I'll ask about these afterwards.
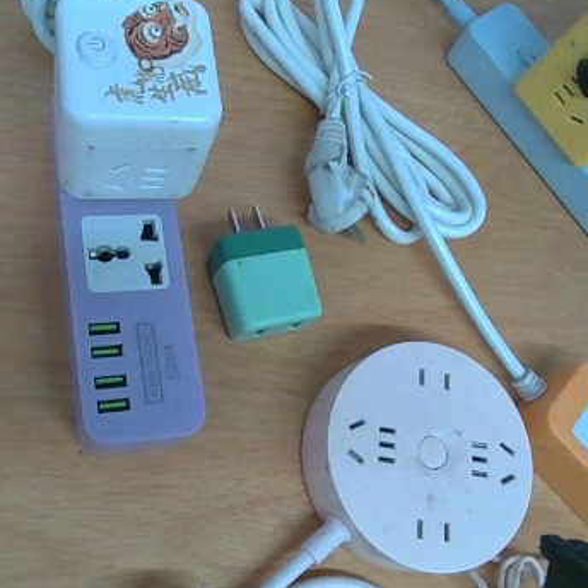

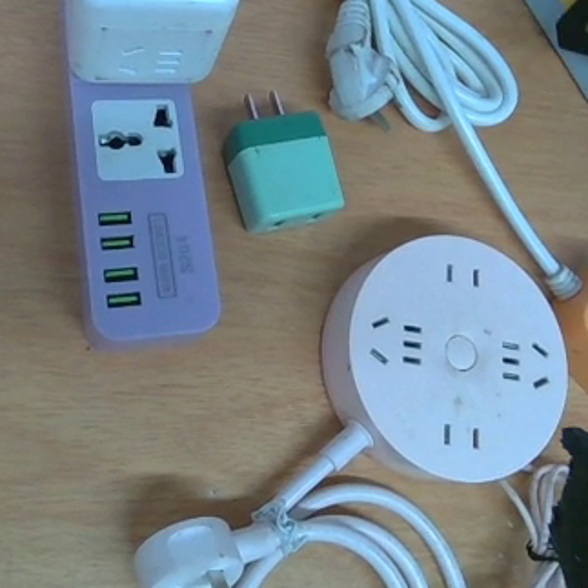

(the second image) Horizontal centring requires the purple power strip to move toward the right.
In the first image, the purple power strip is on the left.
